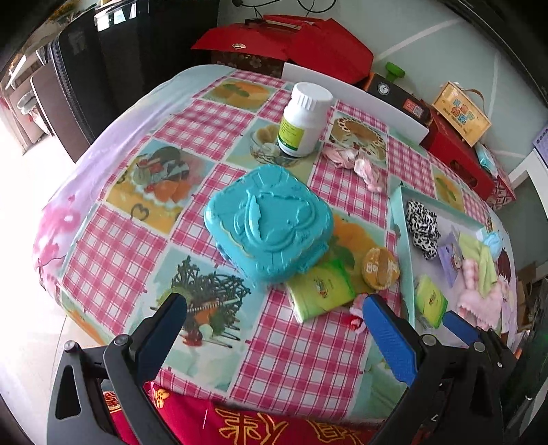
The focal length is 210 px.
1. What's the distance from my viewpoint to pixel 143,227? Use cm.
21.0 centimeters
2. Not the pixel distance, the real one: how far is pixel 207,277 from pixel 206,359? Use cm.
8.4 centimeters
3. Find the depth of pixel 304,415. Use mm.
139 millimeters
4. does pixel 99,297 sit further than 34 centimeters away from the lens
no
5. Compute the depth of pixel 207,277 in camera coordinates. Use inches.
8.0 inches
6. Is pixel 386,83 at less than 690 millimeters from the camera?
yes
